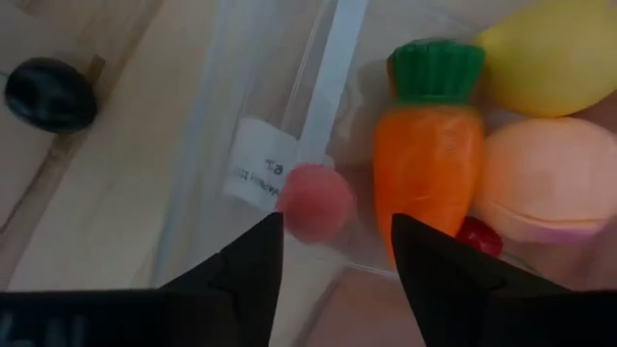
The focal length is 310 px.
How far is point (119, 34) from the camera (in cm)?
12.0
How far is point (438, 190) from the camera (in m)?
0.11
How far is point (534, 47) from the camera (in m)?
0.11
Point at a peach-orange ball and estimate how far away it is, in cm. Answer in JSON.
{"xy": [540, 189], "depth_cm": 11.4}
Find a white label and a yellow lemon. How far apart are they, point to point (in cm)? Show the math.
White label: at (258, 173), depth ≈ 14.1 cm
Yellow lemon: at (553, 58), depth ≈ 10.7 cm
Difference in the image plane ≈ 11.5 cm
Depth difference = 14.1 − 10.7 = 3.4 cm
Straight-line distance = √(difference in the image plane² + depth difference²) = √(11.5² + 3.4²) = 12.0 cm
